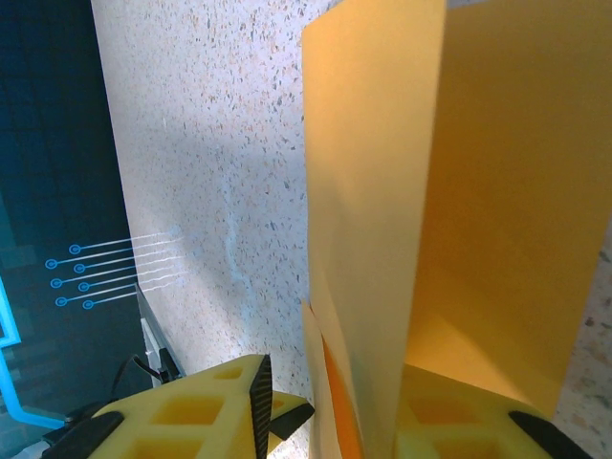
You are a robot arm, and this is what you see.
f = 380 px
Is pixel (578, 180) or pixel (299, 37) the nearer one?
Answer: pixel (578, 180)
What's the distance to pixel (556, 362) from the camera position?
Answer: 81 millimetres
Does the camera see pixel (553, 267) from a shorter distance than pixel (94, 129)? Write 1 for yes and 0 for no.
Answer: 1
